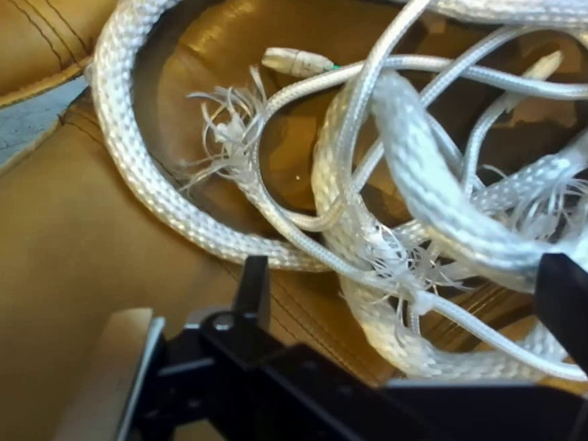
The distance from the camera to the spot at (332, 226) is 0.225 m.
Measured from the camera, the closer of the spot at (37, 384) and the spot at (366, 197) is the spot at (37, 384).
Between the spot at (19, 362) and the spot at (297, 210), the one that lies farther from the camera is the spot at (297, 210).
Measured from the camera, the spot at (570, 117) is 0.214 m away.
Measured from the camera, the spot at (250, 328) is 0.114 m away.
